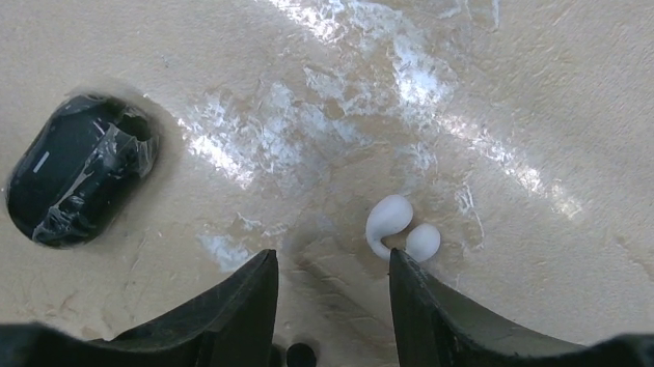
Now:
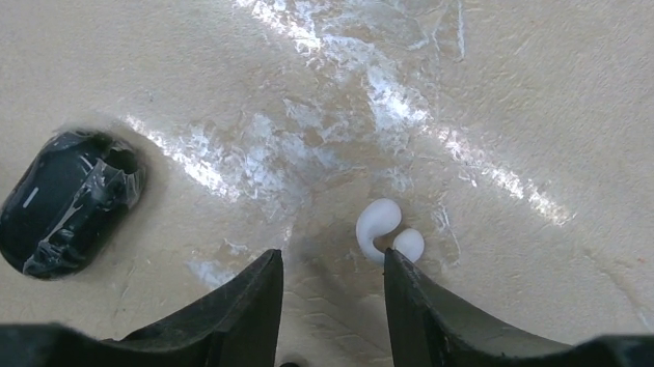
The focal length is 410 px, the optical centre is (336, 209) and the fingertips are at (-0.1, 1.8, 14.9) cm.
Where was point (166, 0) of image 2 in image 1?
out of view
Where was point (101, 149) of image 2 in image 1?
[114, 114]
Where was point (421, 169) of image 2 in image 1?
[446, 146]
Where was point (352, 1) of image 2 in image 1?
out of view
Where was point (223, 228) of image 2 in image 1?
[237, 202]
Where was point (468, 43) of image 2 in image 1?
[503, 11]
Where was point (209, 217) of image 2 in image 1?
[222, 190]
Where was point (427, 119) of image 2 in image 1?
[455, 93]
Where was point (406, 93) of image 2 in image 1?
[434, 65]
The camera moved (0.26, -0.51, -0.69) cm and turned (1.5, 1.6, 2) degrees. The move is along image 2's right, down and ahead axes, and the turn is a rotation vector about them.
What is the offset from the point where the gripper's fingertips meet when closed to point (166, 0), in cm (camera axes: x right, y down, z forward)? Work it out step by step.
Match in image 1: out of view, so can't triangulate
Depth ≈ 15.9 cm
Right of the camera = (x − centre x) × depth ÷ focal length = (166 − 336) × 15.9 ÷ 410 = -6.6 cm
Down from the camera = (y − centre y) × depth ÷ focal length = (0 − 209) × 15.9 ÷ 410 = -8.1 cm
Offset = (right, down, depth) − fingertips = (-6.6, -8.1, 15.9) − (-0.1, 1.8, 14.9) = (-6.5, -9.9, 1.0) cm
Would the fingertips close on that exact spot? no
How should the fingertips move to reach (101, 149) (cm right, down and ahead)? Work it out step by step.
Match in image 1: (114, 114)
Lens distortion: small
With the camera's turn undone = (114, 114) rotated by (-1.5, -1.6, -2) degrees = (97, 132)
Shift in y = 132 − 149 = -17 px
Pixels from centre = 132 − 209 = -77 px
Depth = (focal length × move down − pixels from centre × move ahead) ÷ shift = (410 × (-0.51) − (-77) × (-0.69)) ÷ (-17) = (-209.1 − 53.13) ÷ (-17) = -262.23 ÷ (-17) = 15.4 cm
Right of the camera = (x − centre x) × depth ÷ focal length = (101 − 336) × 15.4 ÷ 410 = -8.8 cm
Down from the camera = (y − centre y) × depth ÷ focal length = (149 − 209) × 15.4 ÷ 410 = -2.3 cm
Offset = (right, down, depth) − fingertips = (-8.8, -2.3, 15.4) − (-0.1, 1.8, 14.9) = (-8.7, -4.1, 0.5) cm
Would the fingertips close on that exact spot? no
